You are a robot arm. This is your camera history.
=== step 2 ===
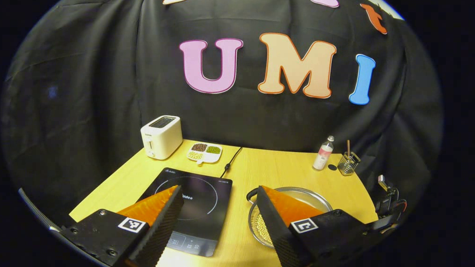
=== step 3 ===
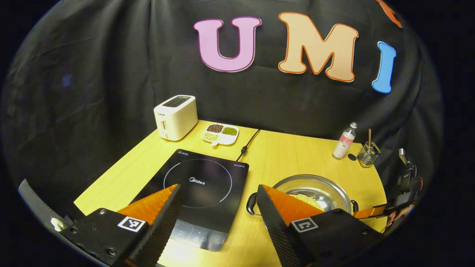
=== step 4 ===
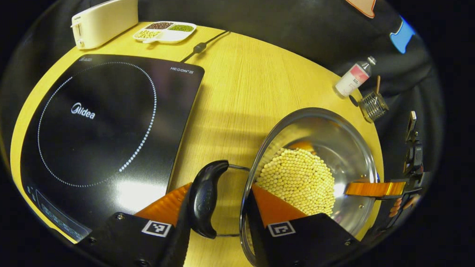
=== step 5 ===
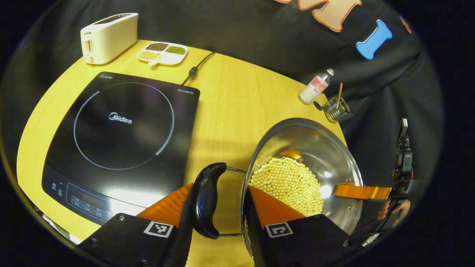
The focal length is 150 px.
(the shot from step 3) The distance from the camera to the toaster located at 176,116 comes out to 22 in.
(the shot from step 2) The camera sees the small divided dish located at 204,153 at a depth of 26 in.
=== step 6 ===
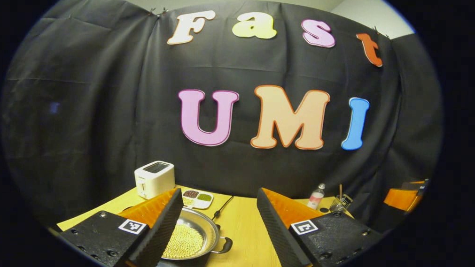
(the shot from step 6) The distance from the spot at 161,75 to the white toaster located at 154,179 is 24 in.
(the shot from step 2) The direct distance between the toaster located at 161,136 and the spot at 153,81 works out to 15 in.
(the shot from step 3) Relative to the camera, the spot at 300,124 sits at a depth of 26 in.
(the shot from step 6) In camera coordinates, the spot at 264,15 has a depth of 22 in.
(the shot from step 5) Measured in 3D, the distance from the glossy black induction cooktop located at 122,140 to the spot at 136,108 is 3 in.
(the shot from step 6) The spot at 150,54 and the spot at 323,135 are 42 in apart.
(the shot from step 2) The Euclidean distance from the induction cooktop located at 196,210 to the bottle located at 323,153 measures 21 in.
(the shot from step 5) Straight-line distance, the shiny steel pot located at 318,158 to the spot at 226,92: 12 in.
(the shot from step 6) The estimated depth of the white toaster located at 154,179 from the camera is 21 in.
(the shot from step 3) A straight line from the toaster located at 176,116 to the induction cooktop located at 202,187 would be 13 in long.
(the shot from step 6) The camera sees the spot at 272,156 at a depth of 25 in.
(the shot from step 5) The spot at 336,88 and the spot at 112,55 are 36 in apart.
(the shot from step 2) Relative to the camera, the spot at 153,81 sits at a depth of 26 in.
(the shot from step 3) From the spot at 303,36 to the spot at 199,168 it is 25 in.
